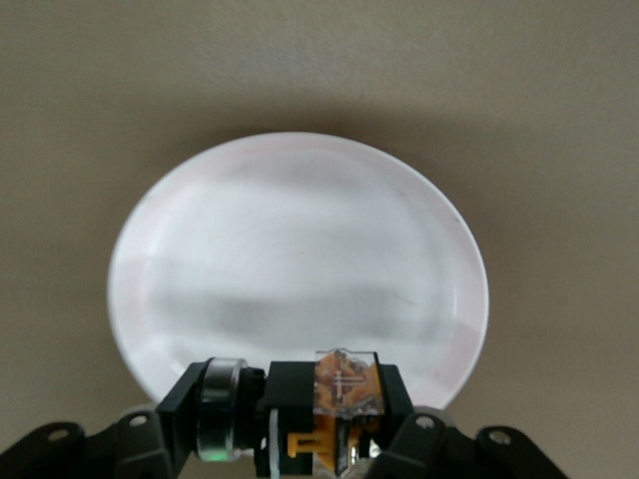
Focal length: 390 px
distance from camera to the orange switch at pixel column 324, row 412 (centimeters)?

12.0

How far does the camera sit from point column 438, row 181 (centimeters)?

18.3

what is distance of point column 118, row 189 to the camera
(in centimeters)

18.7

What distance separates the orange switch at pixel column 324, row 412 from point column 156, row 442 (centimeters)?

4.9

Has point column 435, row 273 got more than 40 centimeters of space between it and the camera?

no

what depth is point column 156, row 442 at
(in centimeters)

10.3

Give an estimate of the distance between point column 435, row 273 and point column 438, row 181. (in centimeters)

4.7

If you measured from the camera, how much farther would point column 146, row 400 be than point column 156, row 252 (centimeters)?

4.2

